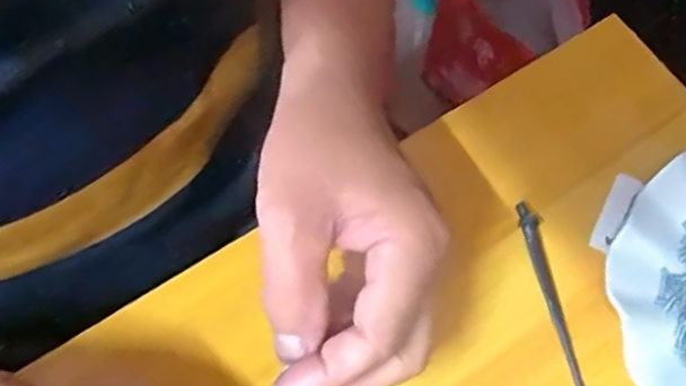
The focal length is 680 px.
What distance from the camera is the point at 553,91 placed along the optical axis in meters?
0.382

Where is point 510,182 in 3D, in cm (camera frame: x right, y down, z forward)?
(9.1, -0.6, 35.9)

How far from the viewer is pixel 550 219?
0.349m

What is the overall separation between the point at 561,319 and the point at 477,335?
0.044m

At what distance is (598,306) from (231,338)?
0.591 ft

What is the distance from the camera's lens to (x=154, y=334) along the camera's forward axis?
318mm

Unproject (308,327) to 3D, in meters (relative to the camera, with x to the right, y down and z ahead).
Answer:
(-0.012, 0.051, 0.258)

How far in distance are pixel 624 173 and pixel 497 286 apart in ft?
0.322

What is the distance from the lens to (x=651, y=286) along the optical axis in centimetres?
31.7

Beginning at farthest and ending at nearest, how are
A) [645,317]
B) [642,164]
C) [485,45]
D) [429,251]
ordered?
[485,45], [642,164], [645,317], [429,251]

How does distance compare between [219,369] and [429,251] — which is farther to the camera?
[219,369]

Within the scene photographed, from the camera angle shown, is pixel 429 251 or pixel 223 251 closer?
pixel 429 251

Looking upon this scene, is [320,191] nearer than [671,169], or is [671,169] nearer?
[320,191]

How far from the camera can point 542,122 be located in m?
0.375

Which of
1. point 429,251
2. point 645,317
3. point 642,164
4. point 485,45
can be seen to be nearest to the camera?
point 429,251

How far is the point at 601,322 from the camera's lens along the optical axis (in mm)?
322

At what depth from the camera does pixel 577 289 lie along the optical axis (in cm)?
33.2

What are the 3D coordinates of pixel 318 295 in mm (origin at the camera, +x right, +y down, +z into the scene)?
(-8, 39, 256)

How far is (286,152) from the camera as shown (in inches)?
10.56

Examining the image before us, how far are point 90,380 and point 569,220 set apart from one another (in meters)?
0.242

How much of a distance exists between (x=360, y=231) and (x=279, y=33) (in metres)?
0.131

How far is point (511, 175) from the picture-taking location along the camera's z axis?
36.0 centimetres
